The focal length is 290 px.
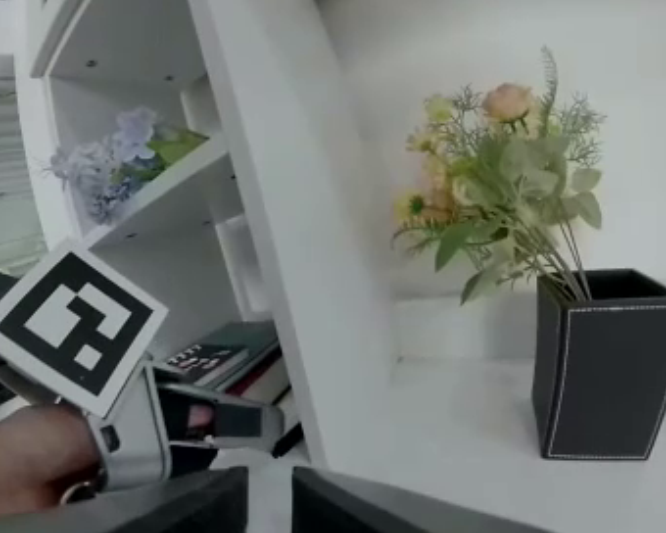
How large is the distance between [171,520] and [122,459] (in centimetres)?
6.2

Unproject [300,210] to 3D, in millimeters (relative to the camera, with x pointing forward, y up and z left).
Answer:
(205, 39, 21)

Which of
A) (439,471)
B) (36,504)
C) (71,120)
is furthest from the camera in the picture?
(71,120)

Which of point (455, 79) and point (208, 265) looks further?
point (208, 265)

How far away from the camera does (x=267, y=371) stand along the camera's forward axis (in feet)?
0.951

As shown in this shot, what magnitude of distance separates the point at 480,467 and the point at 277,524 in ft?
0.513

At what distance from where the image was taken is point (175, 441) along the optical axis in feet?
0.400

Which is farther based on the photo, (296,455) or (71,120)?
(71,120)

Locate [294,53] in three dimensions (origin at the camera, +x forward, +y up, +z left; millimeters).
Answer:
(244, 190, 26)

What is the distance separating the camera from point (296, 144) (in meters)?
0.216

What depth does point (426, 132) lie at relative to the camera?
275 millimetres

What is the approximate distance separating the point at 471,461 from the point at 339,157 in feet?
0.925

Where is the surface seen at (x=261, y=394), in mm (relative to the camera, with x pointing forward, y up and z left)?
(278, -132, 71)

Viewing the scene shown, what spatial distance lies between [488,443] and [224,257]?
0.454 metres

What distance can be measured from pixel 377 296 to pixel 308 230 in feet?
0.464

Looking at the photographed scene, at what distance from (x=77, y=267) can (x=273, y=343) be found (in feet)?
0.814

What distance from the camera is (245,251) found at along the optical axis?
484mm

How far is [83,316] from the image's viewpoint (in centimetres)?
9.6

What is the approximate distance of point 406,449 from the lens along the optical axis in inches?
8.64

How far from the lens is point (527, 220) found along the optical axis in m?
0.243

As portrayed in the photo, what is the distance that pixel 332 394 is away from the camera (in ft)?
0.684

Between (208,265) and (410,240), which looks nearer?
(410,240)

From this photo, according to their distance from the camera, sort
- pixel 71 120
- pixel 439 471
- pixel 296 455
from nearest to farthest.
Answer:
pixel 439 471 < pixel 296 455 < pixel 71 120
